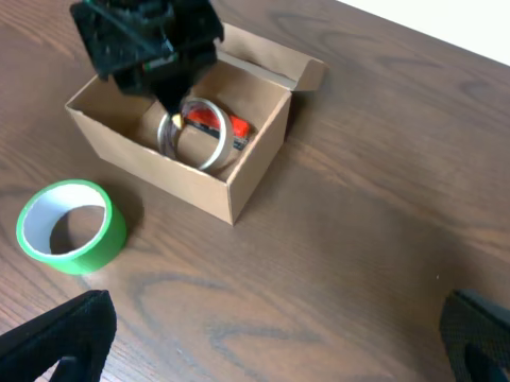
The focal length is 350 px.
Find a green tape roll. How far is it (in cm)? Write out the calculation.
Location: (71, 194)
Opposite edges: (42, 190), (98, 267)
Span in pixels = √((98 − 42)² + (267 − 190)²) = 95 px
Physical span ≈ 9.8 cm
Depth = focal length × physical span ÷ span in pixels = 350 × 9.8 ÷ 95 = 36.1 cm
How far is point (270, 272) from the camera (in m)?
0.378
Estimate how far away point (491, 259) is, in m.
0.402
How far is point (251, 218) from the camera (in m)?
0.406
